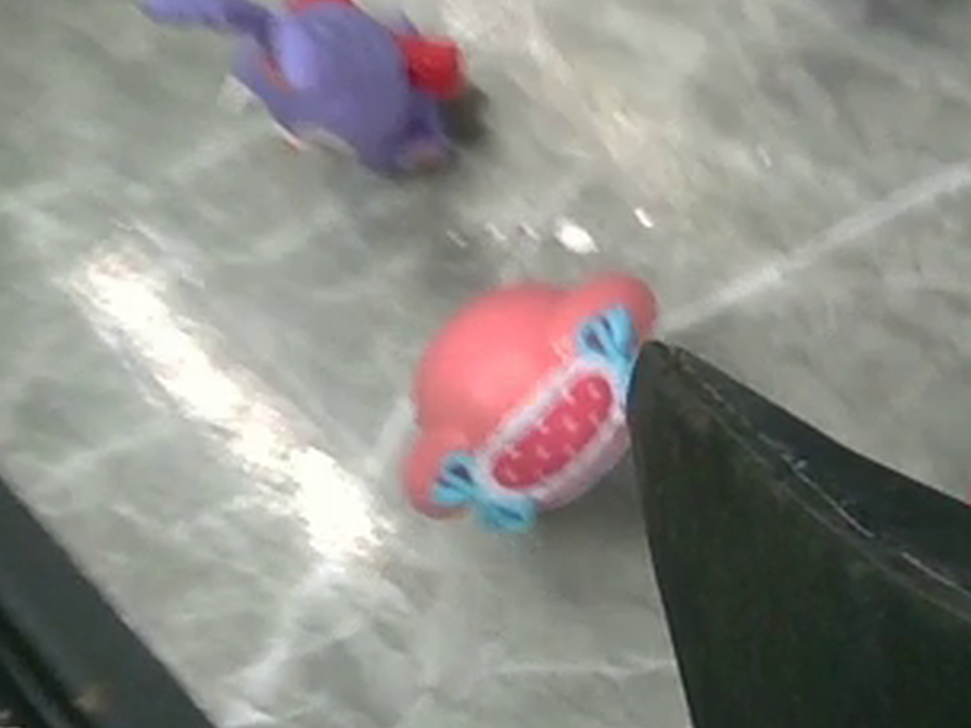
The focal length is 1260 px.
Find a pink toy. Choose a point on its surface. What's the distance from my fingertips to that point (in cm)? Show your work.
Where the fingertips would meet: at (286, 376), depth ≈ 14.9 cm
Pink toy: at (522, 378), depth ≈ 21.9 cm
Ahead = object depth - fingertip depth = 21.9 - 14.9 = 7.0 cm
Right of the fingertips ≈ 3.9 cm
Down from the fingertips ≈ 0.9 cm
Straight-line distance = √(ahead² + right² + down²) = √(7.0² + 3.9² + 0.9²) = 8.1 cm
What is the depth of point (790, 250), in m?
0.261
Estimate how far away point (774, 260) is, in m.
0.262
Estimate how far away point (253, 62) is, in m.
0.246
